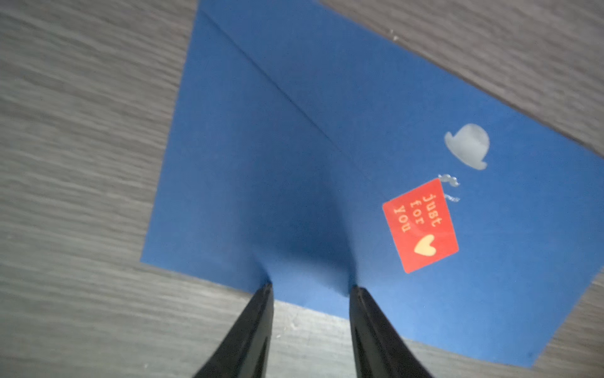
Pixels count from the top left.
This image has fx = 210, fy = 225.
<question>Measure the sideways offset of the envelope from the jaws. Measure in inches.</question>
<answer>right by 0.2 inches</answer>
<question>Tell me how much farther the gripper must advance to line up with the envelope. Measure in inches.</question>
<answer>0.8 inches</answer>
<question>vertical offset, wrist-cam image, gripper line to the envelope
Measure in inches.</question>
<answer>up by 2.8 inches</answer>
